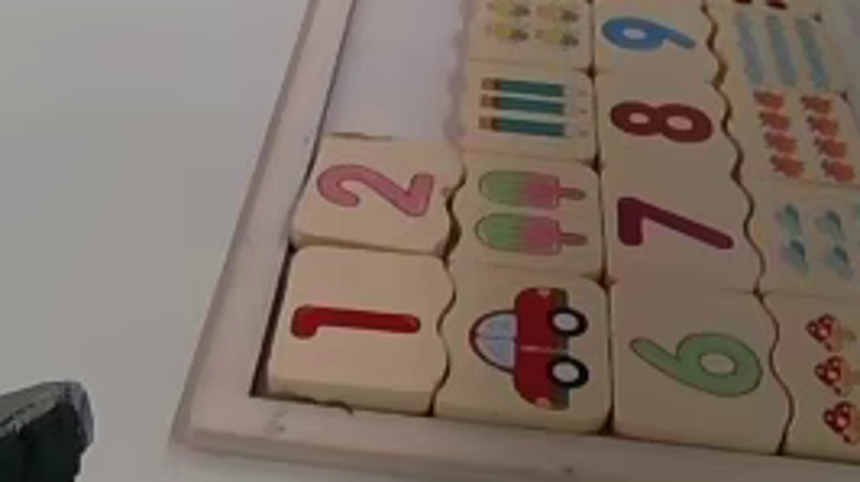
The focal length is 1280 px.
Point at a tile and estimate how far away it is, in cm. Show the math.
Location: (360, 321)
Opposite edges: (280, 320), (438, 337)
Span in the image = sqrt((438 - 280)**2 + (337 - 320)**2) = 159 px
Actual span ~ 2.7 cm
Depth = focal length * actual span / span in the image = 1280 * 2.7 / 159 = 21.7 cm
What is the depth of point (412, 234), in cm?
23.6
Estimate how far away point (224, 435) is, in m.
0.199
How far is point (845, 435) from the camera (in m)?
0.202
